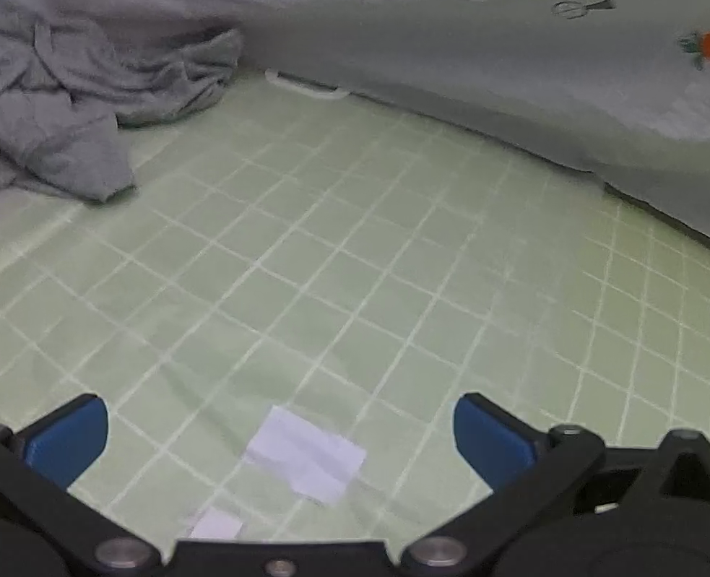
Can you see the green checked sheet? yes
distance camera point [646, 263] 42.5 centimeters from the camera.
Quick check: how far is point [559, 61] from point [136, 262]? Approximately 39.6 centimeters.
